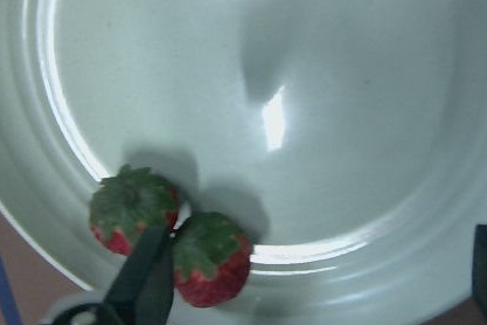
How far forward, along the gripper's axis, is the red strawberry near (211, 249) from the tips of the jaws? 3.1 centimetres in the pointing direction.
In the picture from the camera on the wrist, what's the up/down difference between the red strawberry near (211, 249) and the gripper's direction line? About 1.7 centimetres down.
Relative to the gripper, is the red strawberry near (211, 249) on the left? Yes
